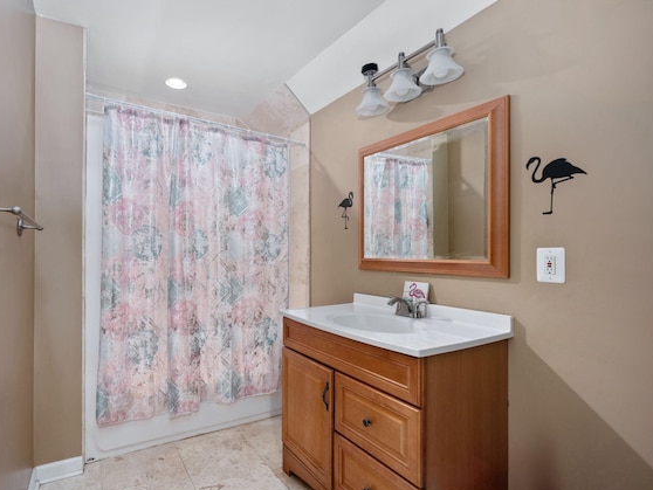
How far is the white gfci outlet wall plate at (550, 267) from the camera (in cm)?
121.1
